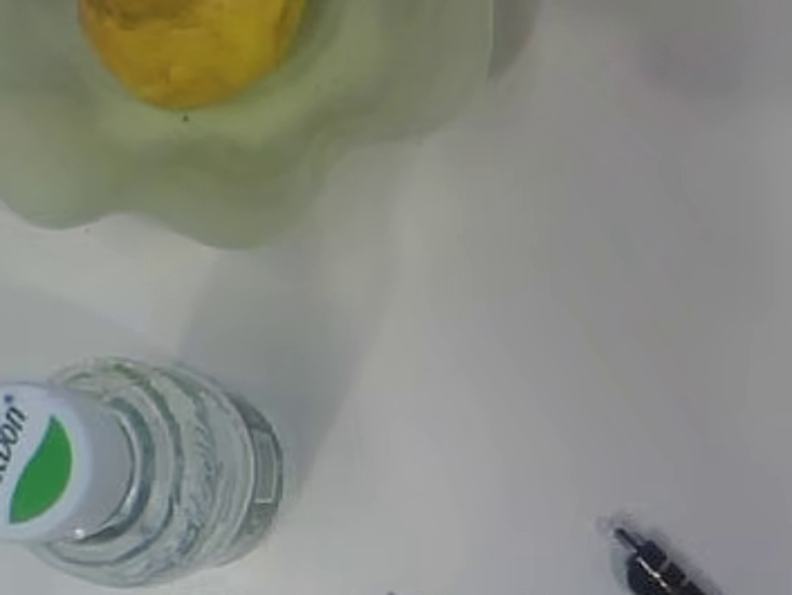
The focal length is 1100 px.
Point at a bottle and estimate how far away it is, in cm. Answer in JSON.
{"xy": [126, 470], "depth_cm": 22.7}
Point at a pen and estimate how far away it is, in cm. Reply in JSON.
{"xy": [665, 589], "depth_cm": 35.0}
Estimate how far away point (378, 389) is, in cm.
38.0
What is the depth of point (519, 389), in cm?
37.1
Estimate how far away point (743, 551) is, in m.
0.355
